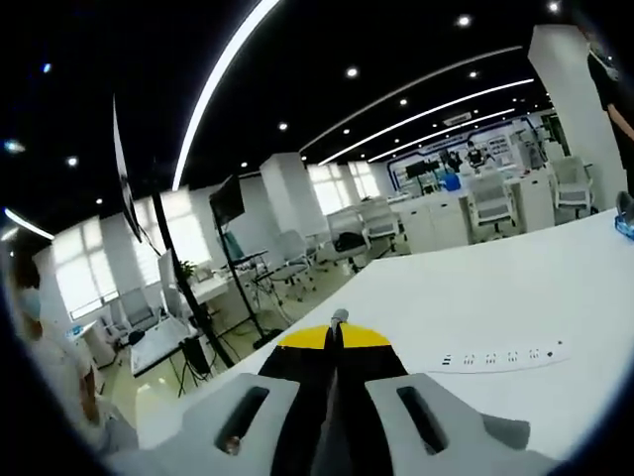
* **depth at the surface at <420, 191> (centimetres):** 519
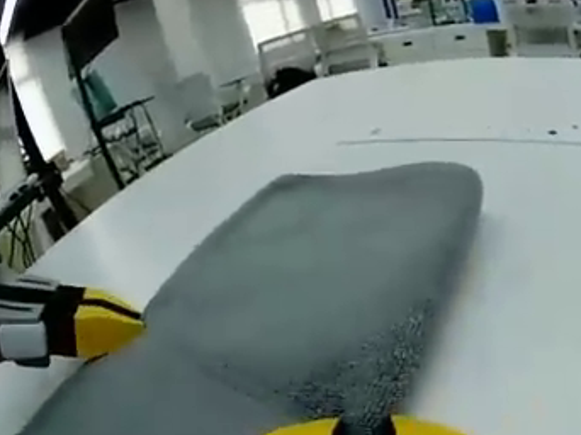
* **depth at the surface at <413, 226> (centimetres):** 18
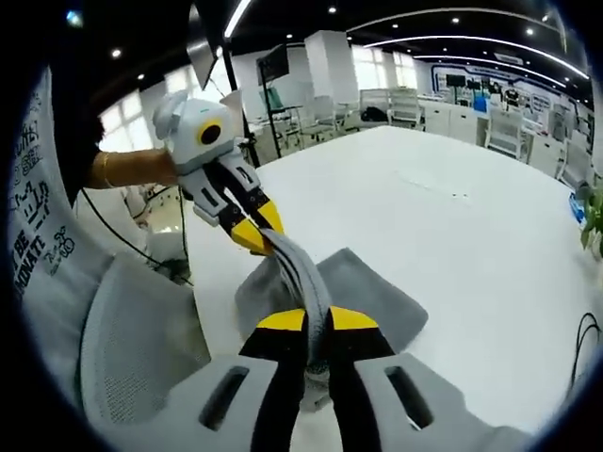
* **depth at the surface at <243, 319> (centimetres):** 25
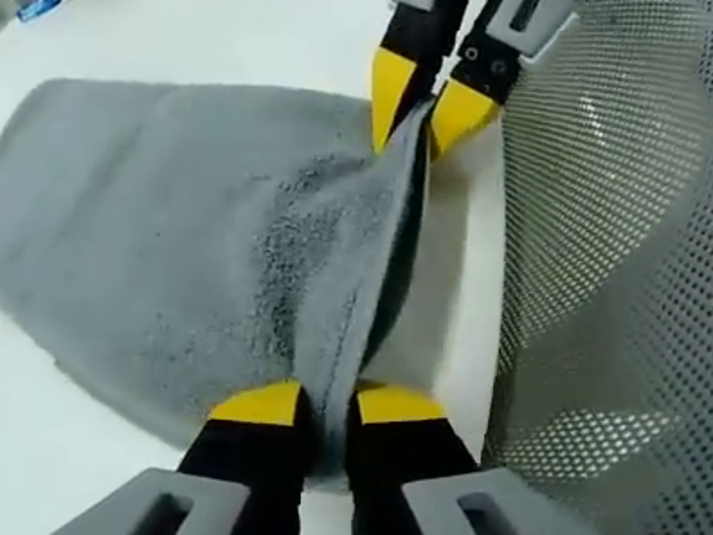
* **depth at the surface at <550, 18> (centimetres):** 11
